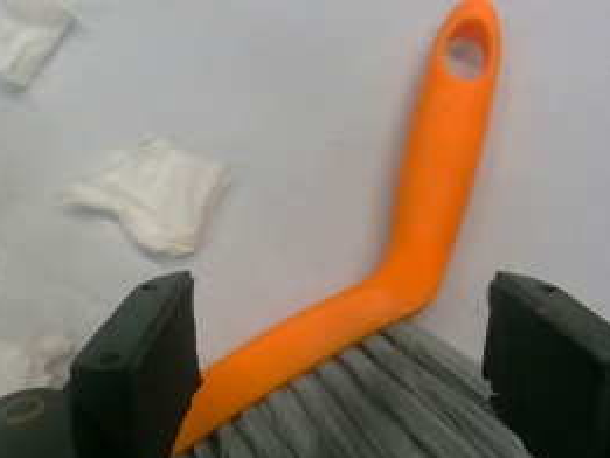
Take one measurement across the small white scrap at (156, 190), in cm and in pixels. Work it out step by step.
True size: about 4.1 cm
Endpoints: (105, 164), (207, 217)
Size in pixels = sqrt((207 - 105)^2 + (217 - 164)^2) = 115 px
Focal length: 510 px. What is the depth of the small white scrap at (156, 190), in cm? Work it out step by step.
Depth = focal length * true size / size in pixels = 510 * 4.1 / 115 = 18.2 cm
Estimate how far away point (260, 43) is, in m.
0.189
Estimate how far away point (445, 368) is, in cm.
14.4
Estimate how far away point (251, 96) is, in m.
0.184
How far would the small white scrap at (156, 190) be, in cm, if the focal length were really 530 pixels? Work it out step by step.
Depth = focal length * true size / size in pixels = 530 * 4.1 / 115 = 18.9 cm
